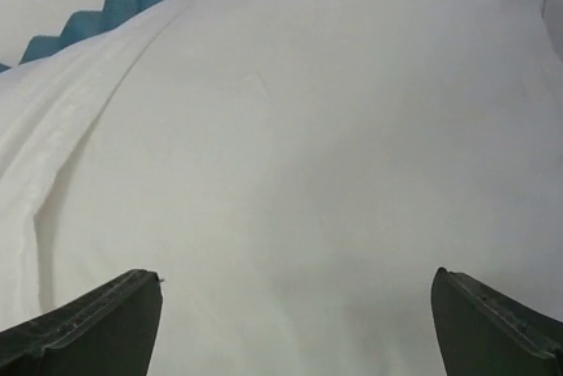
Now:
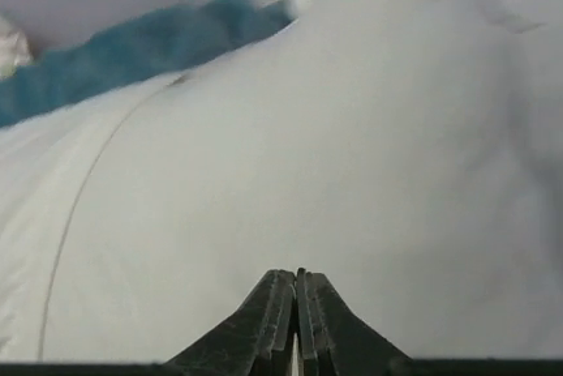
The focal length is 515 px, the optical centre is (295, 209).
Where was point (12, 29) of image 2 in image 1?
out of view
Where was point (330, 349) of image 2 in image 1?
on the gripper
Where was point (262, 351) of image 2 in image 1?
on the gripper
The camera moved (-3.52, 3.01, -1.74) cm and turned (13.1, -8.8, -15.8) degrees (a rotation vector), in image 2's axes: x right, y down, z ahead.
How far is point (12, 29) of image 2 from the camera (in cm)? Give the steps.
In image 1: out of view, so can't triangulate
Depth ≈ 74.2 cm
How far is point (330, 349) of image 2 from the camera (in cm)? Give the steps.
In image 1: it moves with the camera, so can't triangulate
Depth ≈ 8.6 cm
